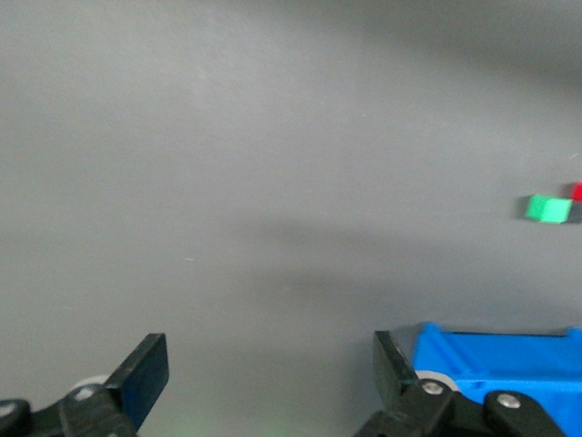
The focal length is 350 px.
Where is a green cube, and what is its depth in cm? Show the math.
Position in the image: (548, 209)
Edge pixels: (547, 222), (550, 197)
Size in pixels = sqrt((550 - 547)^2 + (222 - 197)^2) = 25 px
Physical size: about 4.0 cm
Depth = focal length * physical size / size in pixels = 350 * 4.0 / 25 = 56.0 cm
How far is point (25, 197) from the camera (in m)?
0.502
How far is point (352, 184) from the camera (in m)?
0.531
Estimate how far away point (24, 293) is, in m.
0.538
